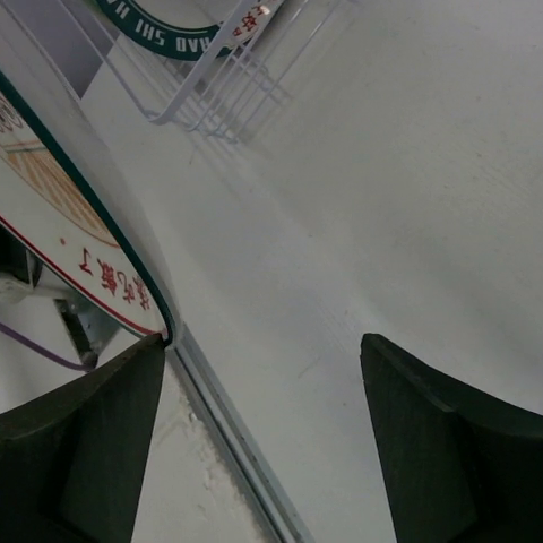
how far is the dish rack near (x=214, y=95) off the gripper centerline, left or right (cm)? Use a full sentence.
The arm's lateral step to align the jaws with the dish rack is 5.2 cm left.
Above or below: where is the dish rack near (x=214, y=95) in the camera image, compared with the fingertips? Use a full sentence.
In the camera image, the dish rack near (x=214, y=95) is above the fingertips.
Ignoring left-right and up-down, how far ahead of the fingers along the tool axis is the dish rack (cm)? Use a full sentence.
The approach depth from the fingertips to the dish rack is about 38.4 cm.
